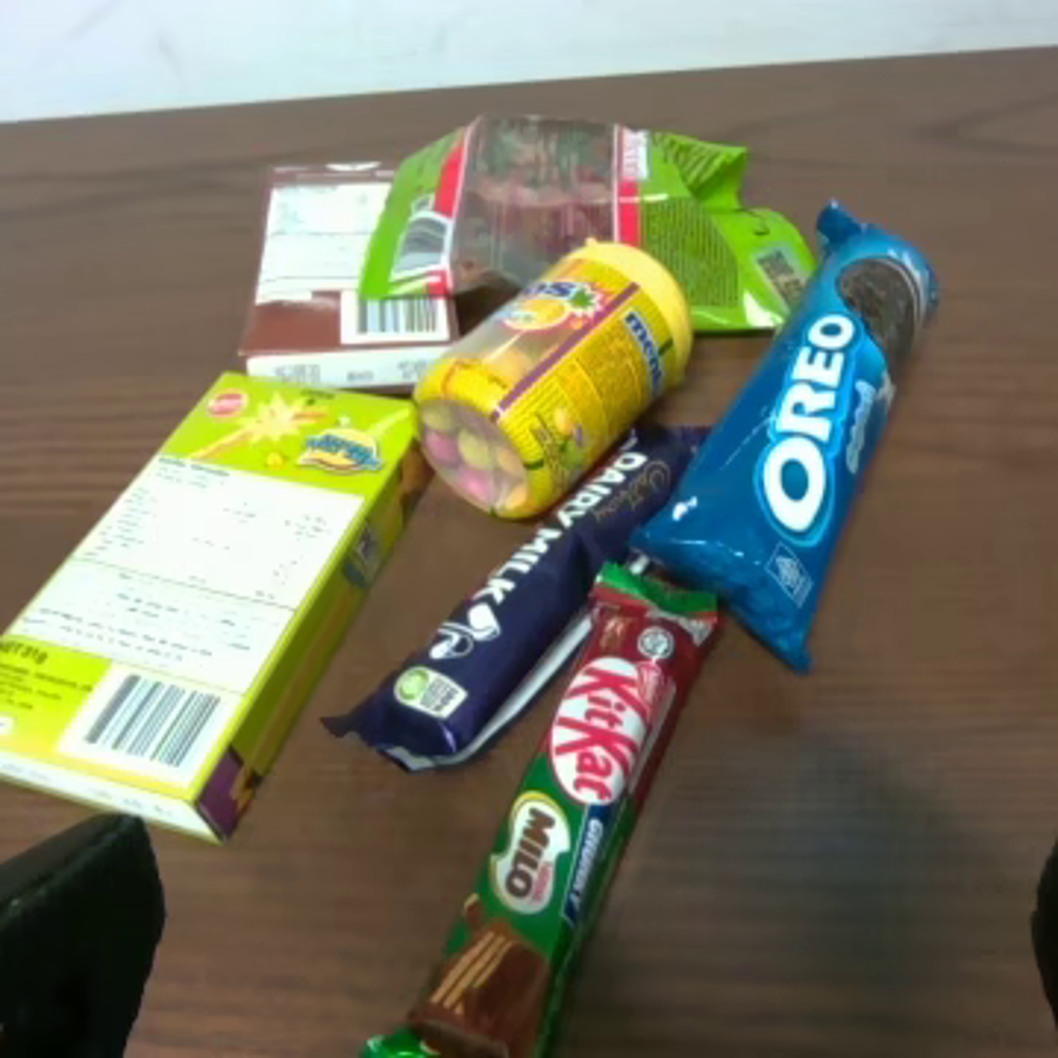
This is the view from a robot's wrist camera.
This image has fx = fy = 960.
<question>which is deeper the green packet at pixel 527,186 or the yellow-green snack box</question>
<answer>The green packet</answer>
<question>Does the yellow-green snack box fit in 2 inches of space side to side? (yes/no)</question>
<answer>No</answer>
